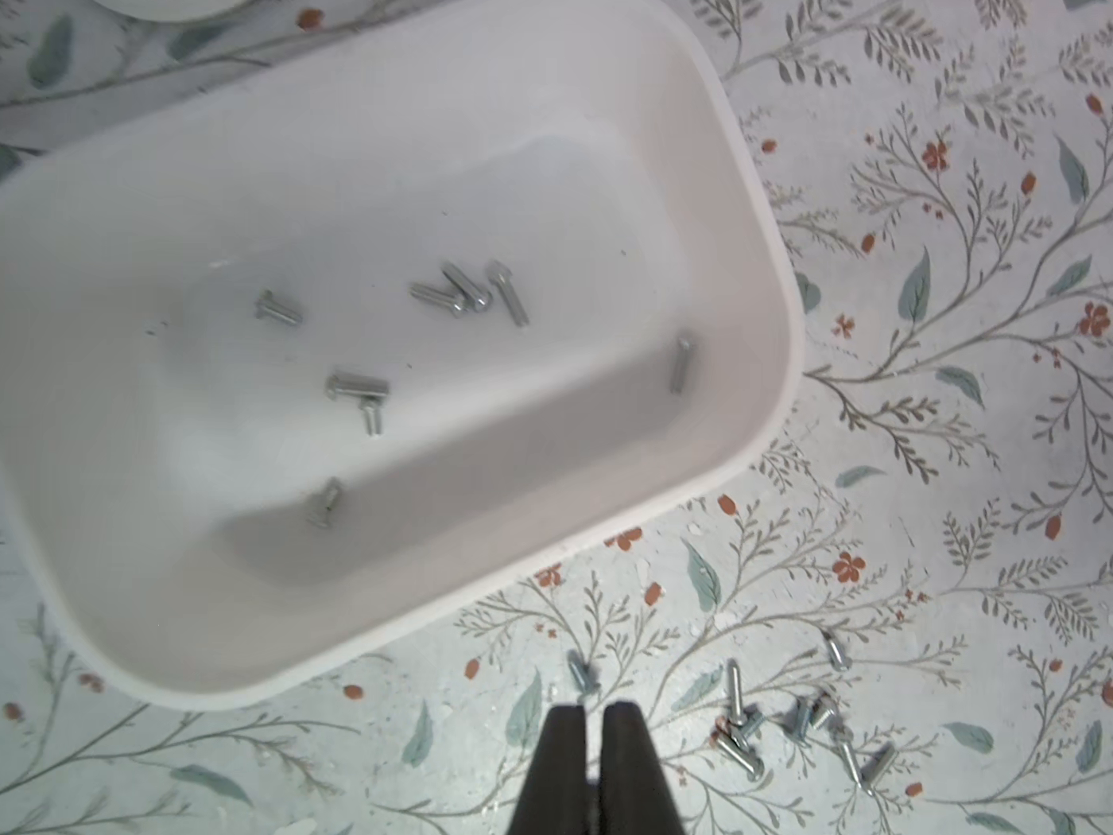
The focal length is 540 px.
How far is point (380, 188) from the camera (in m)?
0.219
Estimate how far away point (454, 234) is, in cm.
22.1
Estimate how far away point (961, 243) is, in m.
0.243
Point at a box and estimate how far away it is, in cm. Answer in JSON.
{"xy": [777, 303], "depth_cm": 18.3}
